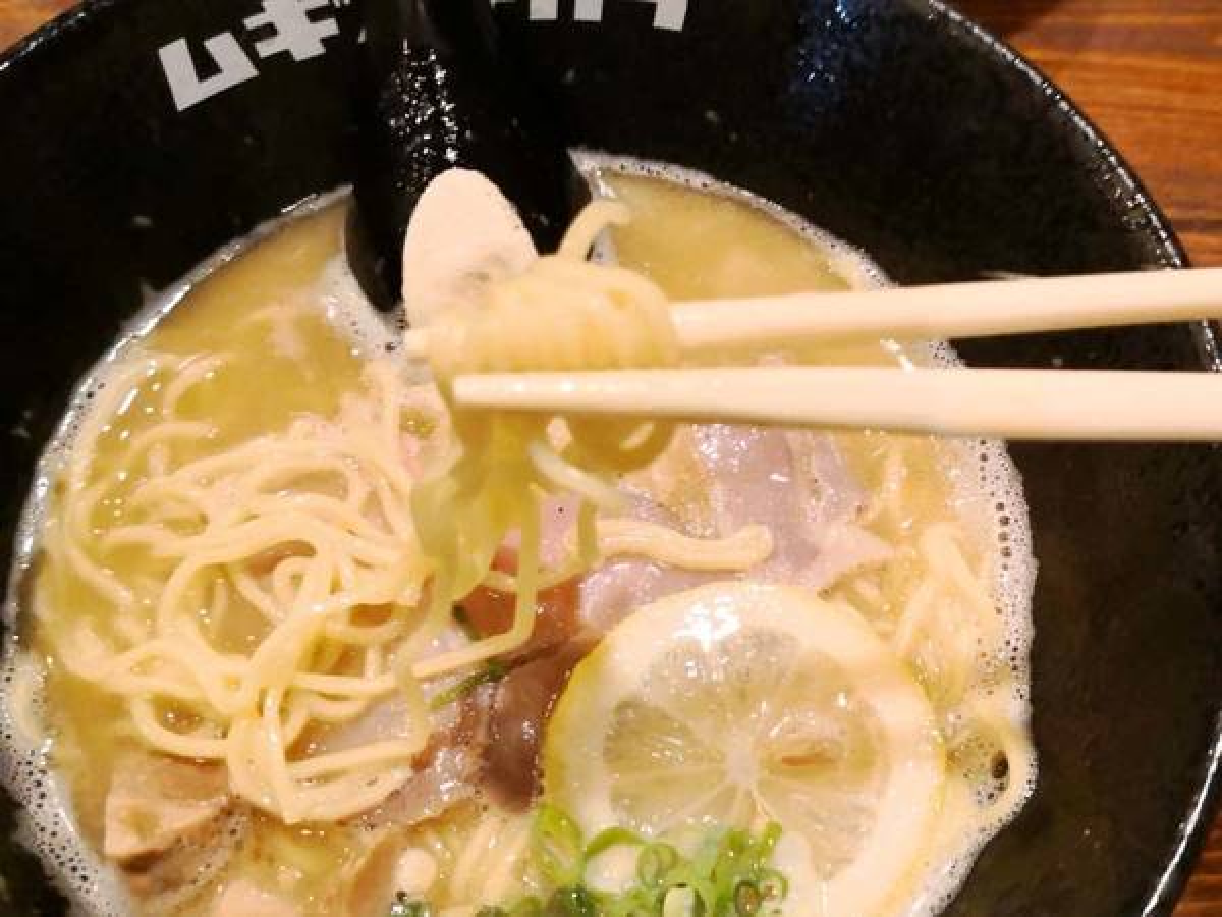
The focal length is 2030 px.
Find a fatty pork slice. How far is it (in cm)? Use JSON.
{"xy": [736, 502], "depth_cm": 31.7}
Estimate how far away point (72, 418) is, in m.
0.34
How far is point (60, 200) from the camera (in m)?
0.32
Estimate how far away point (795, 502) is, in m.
0.32
